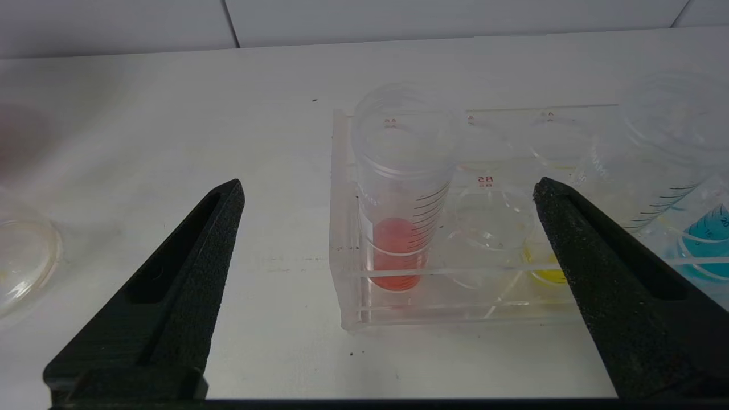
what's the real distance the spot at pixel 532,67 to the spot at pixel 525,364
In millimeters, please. 245
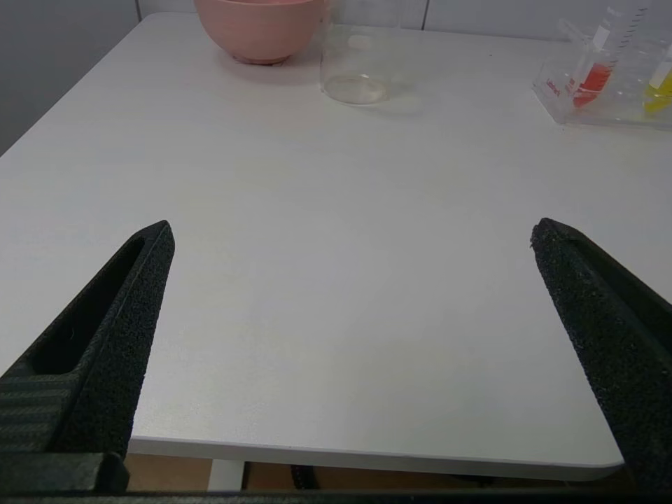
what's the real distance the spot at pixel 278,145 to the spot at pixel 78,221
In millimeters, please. 171
